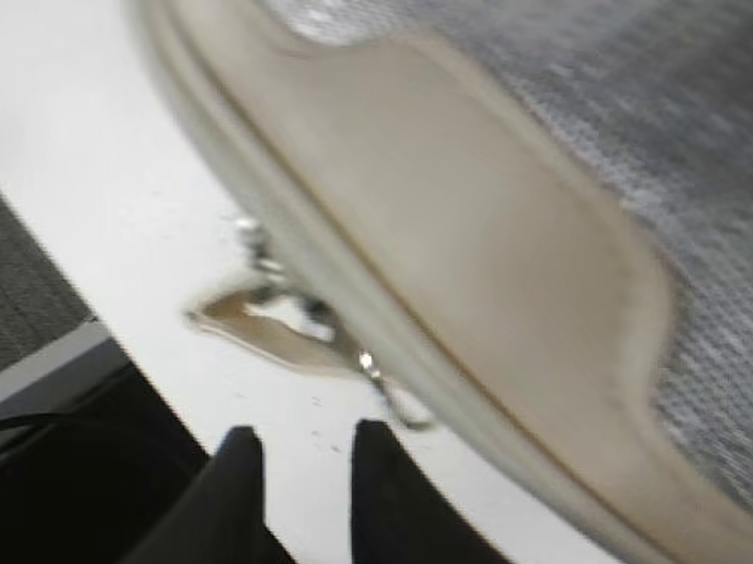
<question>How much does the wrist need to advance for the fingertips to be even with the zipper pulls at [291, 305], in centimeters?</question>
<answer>12.7 centimeters</answer>
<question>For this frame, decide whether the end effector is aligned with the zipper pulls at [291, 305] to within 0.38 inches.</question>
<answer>no</answer>
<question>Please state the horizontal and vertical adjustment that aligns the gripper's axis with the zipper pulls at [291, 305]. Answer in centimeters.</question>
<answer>left by 0.3 centimeters, down by 2.0 centimeters</answer>
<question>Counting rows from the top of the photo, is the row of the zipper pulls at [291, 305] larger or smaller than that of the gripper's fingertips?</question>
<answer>smaller</answer>
